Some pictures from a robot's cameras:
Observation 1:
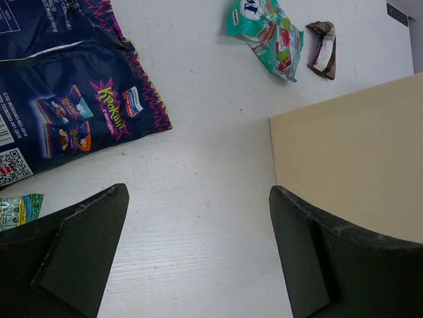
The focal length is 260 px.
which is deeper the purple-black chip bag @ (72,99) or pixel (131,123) Pixel (131,123) is more distant.
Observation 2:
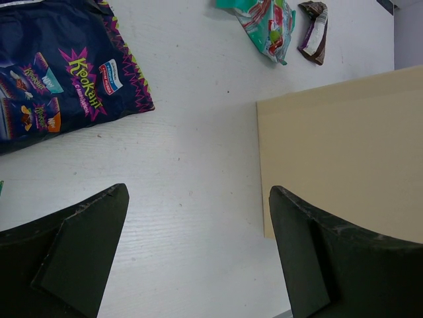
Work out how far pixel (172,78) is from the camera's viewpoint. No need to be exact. Pixel (172,78) sits about 31 cm away.
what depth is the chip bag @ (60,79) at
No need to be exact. Approximately 20 cm.
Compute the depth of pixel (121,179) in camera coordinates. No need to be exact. Roughly 27 cm from the viewpoint.
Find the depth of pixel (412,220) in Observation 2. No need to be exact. The depth is 24 cm.
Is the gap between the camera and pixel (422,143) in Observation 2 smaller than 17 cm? No.
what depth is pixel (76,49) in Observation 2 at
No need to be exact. It's 21 cm away.
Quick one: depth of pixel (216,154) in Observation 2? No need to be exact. Looks like 35 cm.
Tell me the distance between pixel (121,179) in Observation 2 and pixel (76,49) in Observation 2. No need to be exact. Best guess: 13 cm.
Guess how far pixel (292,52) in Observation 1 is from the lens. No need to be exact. I'd estimate 41 cm.
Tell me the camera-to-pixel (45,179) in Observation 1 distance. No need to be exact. Around 26 cm.
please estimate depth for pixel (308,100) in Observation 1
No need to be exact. It's roughly 46 cm from the lens.
